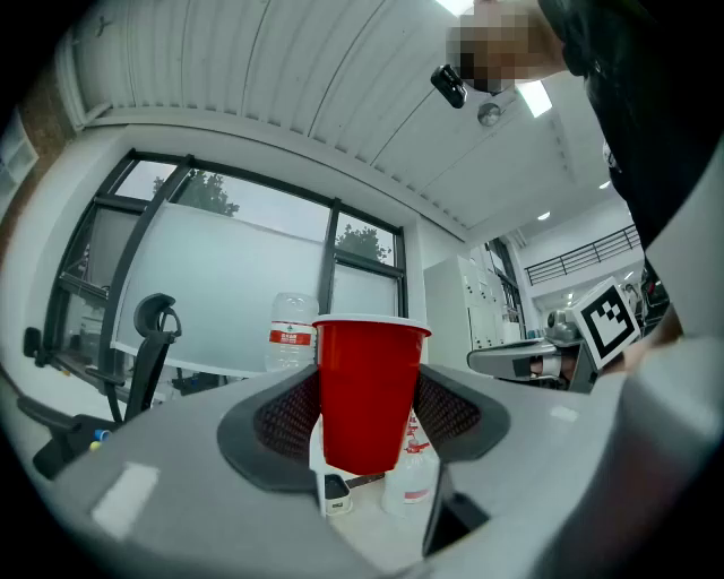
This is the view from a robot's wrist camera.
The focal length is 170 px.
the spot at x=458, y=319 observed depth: 123.9 centimeters
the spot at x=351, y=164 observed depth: 142.4 centimeters
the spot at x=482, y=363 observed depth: 16.6 centimeters
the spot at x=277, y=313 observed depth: 73.7 centimeters
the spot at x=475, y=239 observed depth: 224.8 centimeters
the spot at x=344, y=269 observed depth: 153.2 centimeters
